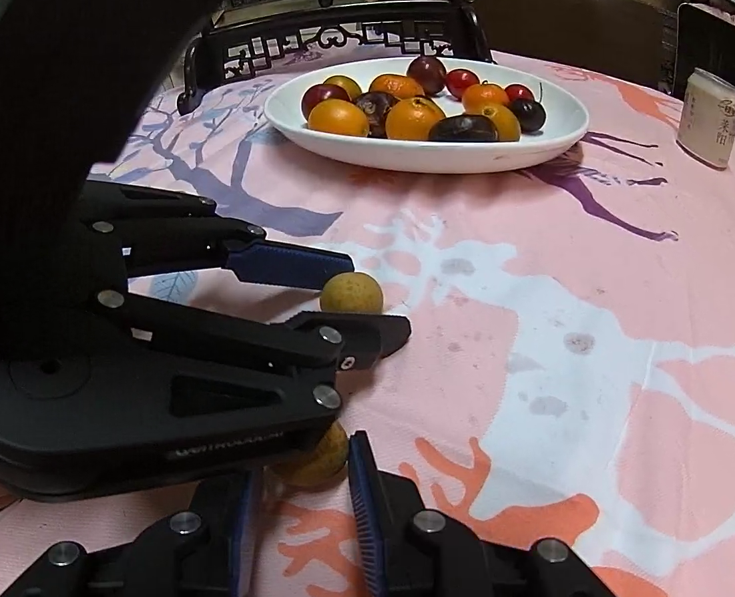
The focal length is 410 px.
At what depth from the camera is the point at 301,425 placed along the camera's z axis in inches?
3.35

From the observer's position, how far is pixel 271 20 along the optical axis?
428 millimetres

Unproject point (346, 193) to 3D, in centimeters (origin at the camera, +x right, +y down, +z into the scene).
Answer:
(-1.1, -6.4, 24.4)

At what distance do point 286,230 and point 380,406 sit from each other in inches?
4.75

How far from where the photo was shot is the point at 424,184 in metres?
0.244

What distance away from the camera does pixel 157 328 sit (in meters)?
0.084

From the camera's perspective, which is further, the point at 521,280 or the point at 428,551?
the point at 521,280

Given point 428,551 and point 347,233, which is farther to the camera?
point 347,233

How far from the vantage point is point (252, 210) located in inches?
9.44

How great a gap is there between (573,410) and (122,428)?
142mm

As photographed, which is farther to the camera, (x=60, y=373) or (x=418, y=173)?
(x=418, y=173)

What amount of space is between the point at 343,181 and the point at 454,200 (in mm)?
72

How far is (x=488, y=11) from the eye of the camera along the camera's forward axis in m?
0.904

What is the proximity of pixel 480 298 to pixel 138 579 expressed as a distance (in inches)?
6.39

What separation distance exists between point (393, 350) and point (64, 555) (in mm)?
129

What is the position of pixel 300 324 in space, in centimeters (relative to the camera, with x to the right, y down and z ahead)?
(-2.0, 0.8, 11.9)

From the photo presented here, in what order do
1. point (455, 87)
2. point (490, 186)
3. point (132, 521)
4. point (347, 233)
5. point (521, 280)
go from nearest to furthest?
1. point (132, 521)
2. point (521, 280)
3. point (347, 233)
4. point (490, 186)
5. point (455, 87)

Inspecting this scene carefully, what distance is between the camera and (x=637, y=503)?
10.5 centimetres

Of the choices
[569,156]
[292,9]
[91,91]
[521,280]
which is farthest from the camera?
[292,9]

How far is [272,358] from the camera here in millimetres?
99

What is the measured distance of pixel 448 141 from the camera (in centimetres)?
21.5

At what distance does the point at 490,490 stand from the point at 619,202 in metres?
0.211

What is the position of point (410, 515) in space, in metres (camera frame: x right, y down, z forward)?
(0.011, 0.046, 0.079)
